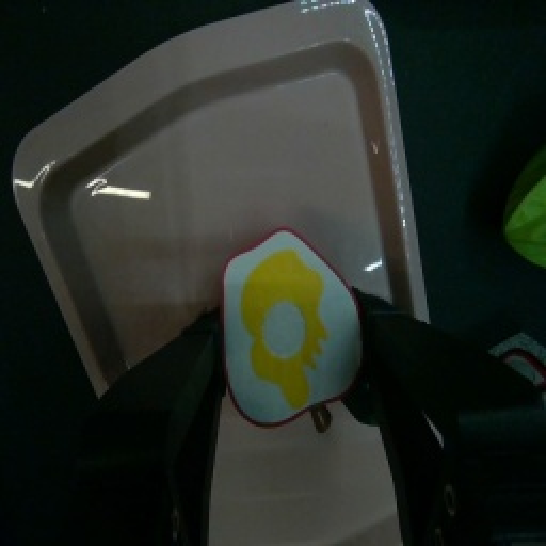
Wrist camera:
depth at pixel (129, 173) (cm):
13.1
